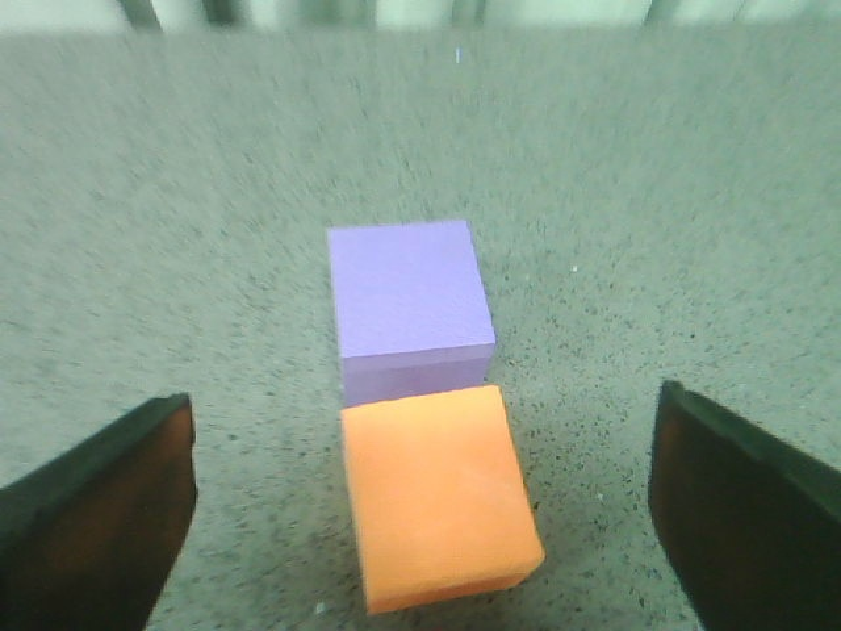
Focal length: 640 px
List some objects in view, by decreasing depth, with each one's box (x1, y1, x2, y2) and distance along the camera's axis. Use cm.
- purple block: [329, 221, 495, 406], 25.1 cm
- orange block: [342, 385, 545, 614], 21.4 cm

